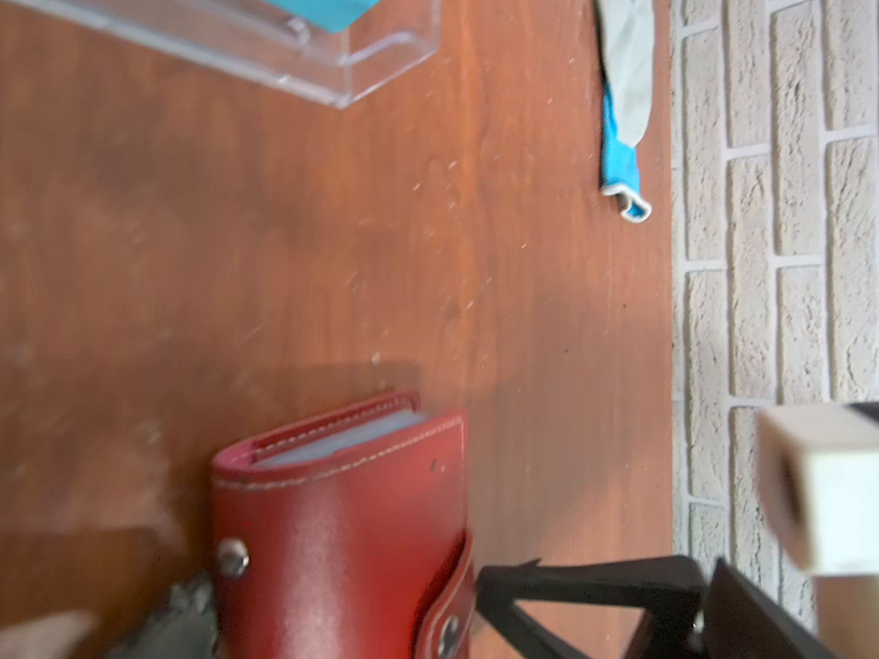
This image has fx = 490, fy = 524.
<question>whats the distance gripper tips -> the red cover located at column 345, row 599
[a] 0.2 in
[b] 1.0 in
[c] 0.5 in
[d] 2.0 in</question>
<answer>b</answer>
